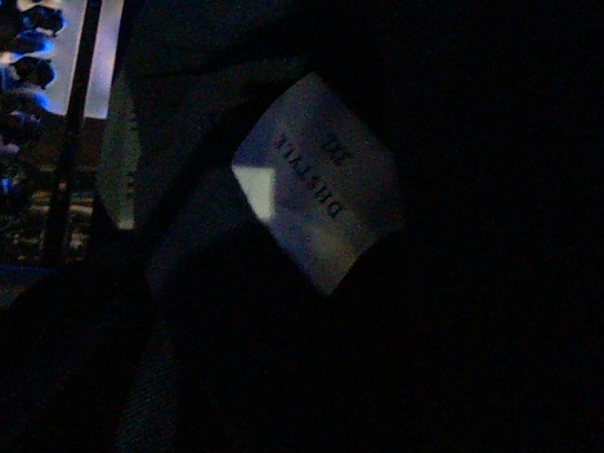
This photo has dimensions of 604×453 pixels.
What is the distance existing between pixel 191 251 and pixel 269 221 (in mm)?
15

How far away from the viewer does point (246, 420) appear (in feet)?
0.245

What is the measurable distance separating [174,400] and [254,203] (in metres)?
0.036

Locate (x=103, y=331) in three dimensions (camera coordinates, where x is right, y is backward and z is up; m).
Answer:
(-0.032, -0.082, -0.017)

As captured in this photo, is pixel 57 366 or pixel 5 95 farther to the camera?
pixel 5 95

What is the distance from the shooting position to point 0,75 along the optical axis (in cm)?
26.4

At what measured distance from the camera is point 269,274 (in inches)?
3.35

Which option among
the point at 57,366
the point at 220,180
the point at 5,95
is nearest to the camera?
the point at 57,366

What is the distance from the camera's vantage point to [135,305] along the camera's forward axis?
0.094 meters

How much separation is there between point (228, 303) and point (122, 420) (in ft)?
0.085

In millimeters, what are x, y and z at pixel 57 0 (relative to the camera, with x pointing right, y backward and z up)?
(-137, -280, 126)

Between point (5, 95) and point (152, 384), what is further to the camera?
point (5, 95)

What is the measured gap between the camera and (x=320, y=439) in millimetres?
73

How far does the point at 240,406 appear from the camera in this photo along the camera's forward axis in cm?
7.6

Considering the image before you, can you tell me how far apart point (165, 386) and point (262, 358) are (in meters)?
0.020

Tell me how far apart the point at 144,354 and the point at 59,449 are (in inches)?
0.79

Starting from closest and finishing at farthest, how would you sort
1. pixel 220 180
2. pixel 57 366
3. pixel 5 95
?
pixel 57 366 → pixel 220 180 → pixel 5 95

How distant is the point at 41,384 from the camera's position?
70mm

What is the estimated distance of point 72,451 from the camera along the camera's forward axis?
0.075 m

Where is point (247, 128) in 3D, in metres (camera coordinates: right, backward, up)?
(-0.010, -0.095, 0.018)

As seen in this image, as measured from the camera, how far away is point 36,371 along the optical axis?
72mm
